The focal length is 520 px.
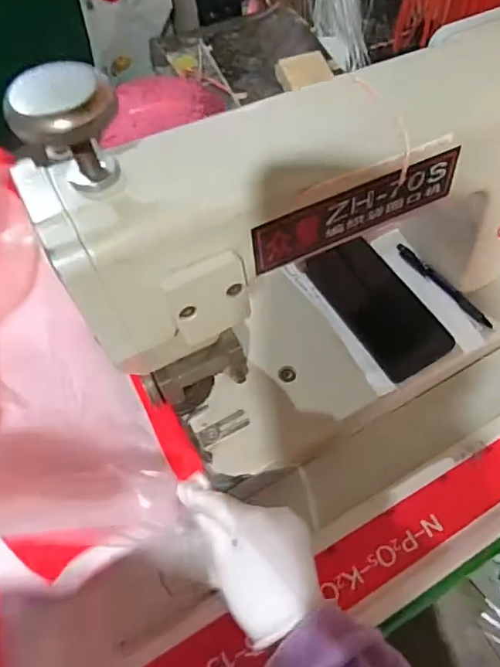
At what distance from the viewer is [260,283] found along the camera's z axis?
555mm

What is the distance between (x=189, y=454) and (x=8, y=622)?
7.19 inches

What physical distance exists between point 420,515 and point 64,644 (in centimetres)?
31.7

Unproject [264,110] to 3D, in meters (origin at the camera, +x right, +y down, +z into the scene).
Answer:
(0.010, -0.135, 0.322)

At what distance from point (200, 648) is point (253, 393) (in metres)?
0.218

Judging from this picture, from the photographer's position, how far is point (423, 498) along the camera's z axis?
475mm

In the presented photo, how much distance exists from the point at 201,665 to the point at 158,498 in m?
0.145

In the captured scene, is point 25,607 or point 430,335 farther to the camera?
point 430,335

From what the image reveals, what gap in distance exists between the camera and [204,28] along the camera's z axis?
1.473 m

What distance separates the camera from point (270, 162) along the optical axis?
307 mm

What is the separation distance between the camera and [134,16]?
1.468 metres

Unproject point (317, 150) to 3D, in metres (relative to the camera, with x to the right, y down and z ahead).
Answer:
(0.041, -0.108, 0.309)

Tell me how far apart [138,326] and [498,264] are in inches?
15.12

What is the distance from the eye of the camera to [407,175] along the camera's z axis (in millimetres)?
352

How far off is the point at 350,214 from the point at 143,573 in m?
0.348

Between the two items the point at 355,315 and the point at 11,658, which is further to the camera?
the point at 355,315

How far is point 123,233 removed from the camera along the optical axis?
0.301 meters

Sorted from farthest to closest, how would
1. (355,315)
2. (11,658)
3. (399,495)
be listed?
1. (355,315)
2. (399,495)
3. (11,658)

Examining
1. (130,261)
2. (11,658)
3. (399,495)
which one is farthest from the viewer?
(399,495)

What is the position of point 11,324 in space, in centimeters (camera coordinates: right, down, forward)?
(-23.8, -0.9, 56.6)

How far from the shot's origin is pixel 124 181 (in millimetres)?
311

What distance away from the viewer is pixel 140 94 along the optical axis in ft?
3.792

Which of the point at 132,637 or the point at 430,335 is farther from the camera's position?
the point at 430,335
